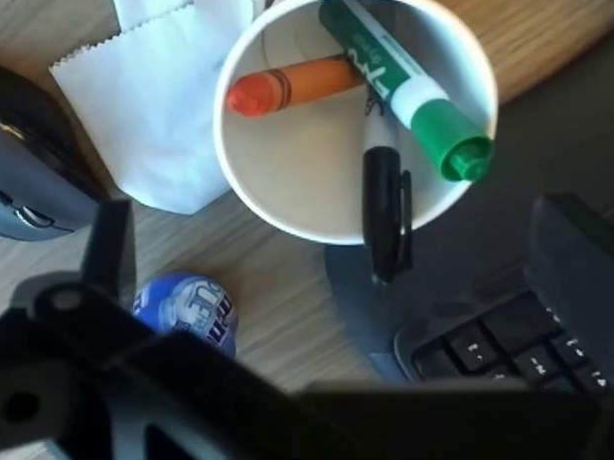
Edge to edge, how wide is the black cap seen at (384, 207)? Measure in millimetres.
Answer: 16 mm
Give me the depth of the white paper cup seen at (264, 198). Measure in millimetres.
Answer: 258 mm
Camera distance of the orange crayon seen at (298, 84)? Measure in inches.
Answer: 10 in
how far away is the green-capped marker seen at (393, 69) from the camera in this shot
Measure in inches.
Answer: 10 in
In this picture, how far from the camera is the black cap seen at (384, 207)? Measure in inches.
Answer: 10 in
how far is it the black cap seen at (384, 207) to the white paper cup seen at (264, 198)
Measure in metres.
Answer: 0.04 m
